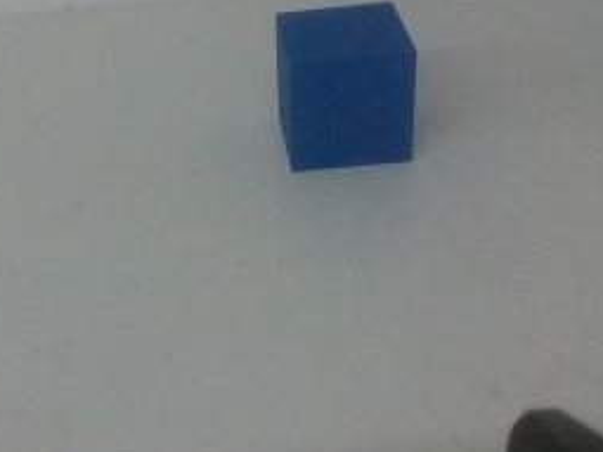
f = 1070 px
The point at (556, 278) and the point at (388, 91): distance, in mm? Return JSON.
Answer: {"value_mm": 99}
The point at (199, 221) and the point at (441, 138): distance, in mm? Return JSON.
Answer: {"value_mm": 115}
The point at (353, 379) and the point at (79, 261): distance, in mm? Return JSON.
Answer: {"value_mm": 124}
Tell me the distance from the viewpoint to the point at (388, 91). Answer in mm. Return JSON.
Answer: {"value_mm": 430}
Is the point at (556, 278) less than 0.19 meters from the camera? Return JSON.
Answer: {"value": false}
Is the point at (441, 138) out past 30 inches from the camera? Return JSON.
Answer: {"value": false}
